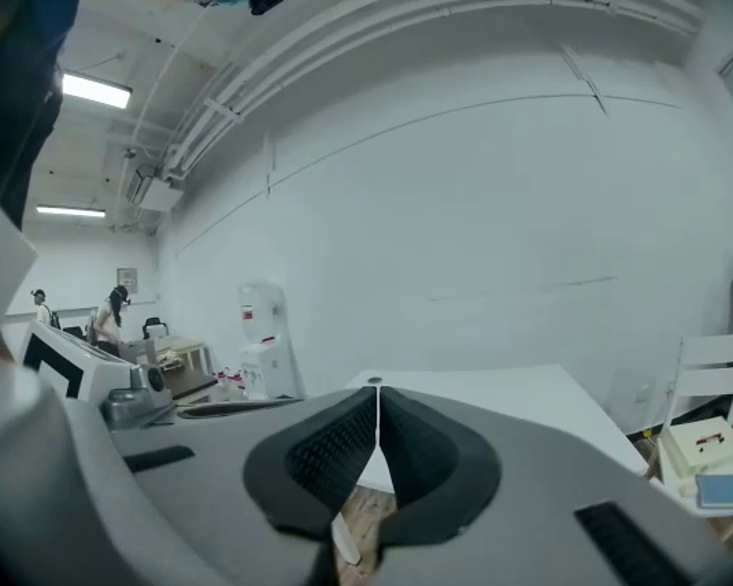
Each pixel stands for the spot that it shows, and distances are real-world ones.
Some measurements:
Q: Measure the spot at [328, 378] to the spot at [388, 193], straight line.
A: 1.31 meters
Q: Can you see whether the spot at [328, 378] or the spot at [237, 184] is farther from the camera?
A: the spot at [237, 184]
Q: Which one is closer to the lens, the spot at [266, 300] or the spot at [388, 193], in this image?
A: the spot at [388, 193]
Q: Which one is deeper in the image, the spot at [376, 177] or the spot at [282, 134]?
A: the spot at [282, 134]
